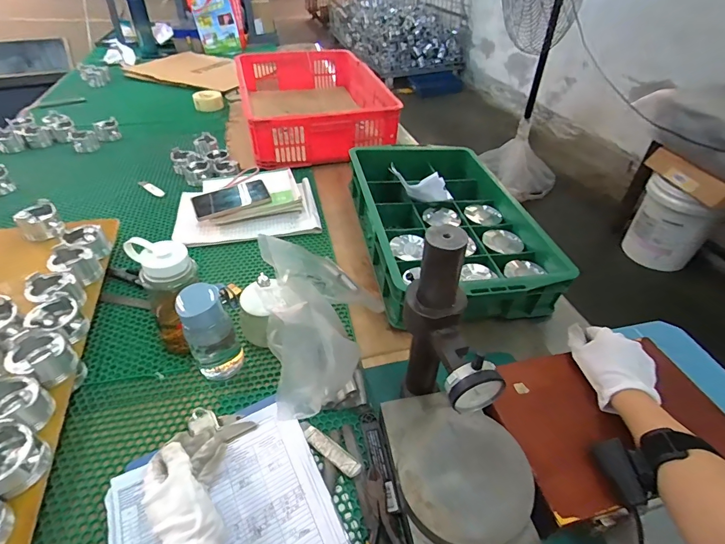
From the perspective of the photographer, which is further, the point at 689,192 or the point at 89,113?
the point at 689,192

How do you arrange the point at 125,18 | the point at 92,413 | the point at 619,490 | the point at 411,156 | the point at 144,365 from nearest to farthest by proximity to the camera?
the point at 619,490 → the point at 92,413 → the point at 144,365 → the point at 411,156 → the point at 125,18

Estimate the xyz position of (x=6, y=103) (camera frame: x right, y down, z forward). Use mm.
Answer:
(-1371, -650, 1484)

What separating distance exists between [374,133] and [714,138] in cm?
213.6

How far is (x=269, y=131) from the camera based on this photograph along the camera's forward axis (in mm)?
1008

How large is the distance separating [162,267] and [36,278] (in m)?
0.235

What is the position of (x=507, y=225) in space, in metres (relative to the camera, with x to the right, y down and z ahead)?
(0.316, -0.102, 0.841)

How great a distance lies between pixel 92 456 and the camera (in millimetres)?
508

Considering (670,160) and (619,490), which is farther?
(670,160)

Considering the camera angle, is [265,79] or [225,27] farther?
[225,27]

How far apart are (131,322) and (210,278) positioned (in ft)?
0.515

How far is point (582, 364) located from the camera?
558 millimetres

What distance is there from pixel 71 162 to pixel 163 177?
1.008 feet

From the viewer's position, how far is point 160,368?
0.602 metres

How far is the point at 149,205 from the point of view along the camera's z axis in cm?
94.2

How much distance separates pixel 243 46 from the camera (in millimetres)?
2087

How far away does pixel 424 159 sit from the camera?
101.4cm

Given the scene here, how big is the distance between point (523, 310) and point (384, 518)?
0.455 m

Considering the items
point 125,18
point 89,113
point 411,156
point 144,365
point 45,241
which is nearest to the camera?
point 144,365

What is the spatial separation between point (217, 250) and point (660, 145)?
255.0cm

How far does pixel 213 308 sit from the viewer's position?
0.522 meters

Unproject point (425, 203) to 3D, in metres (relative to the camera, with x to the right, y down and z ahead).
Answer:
(0.145, -0.157, 0.889)

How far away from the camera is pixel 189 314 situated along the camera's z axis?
51.8 cm
